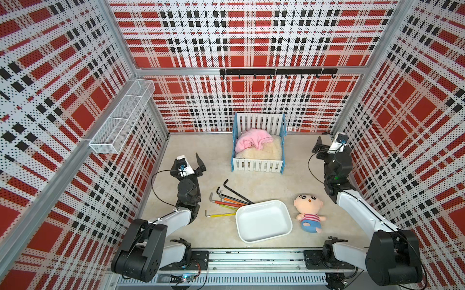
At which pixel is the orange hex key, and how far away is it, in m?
(219, 195), 0.932 m
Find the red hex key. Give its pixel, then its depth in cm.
(211, 194), 94.2 cm
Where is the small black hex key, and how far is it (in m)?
(218, 188), 0.967 m
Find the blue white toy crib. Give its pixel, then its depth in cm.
(258, 138), 98.8 cm
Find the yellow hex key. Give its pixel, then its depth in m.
(227, 214), 0.875 m
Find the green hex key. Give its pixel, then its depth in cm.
(222, 205), 91.0 cm
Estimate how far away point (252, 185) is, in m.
0.994
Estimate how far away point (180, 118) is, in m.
1.195
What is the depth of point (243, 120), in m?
1.080
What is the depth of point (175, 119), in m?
1.202
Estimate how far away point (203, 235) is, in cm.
82.7
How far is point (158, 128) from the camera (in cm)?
118.9
